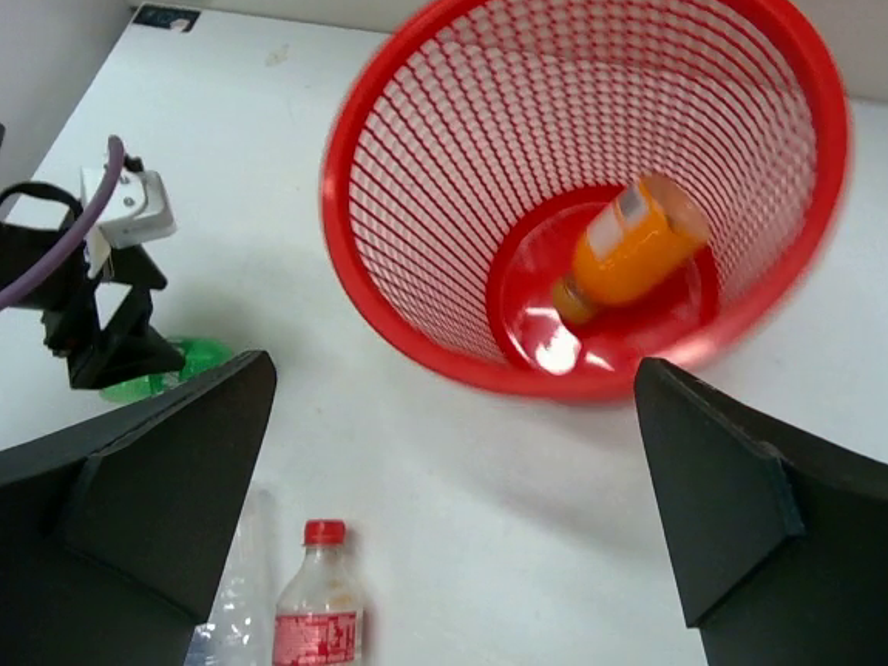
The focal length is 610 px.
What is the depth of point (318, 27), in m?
0.701
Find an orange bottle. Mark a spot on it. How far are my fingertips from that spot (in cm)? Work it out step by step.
Where the fingertips would meet: at (453, 371), depth ~ 14.9 cm
Orange bottle: at (649, 232), depth ~ 34.9 cm
Forward = object depth - fingertip depth = 34.9 - 14.9 = 20.0 cm
Right of the fingertips ~ 10.5 cm
Down from the fingertips ~ -5.8 cm
Straight-line distance = sqrt(forward**2 + right**2 + down**2) = sqrt(20.0**2 + 10.5**2 + (-5.8)**2) = 23.3 cm
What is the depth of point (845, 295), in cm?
43.8
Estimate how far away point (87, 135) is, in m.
0.754
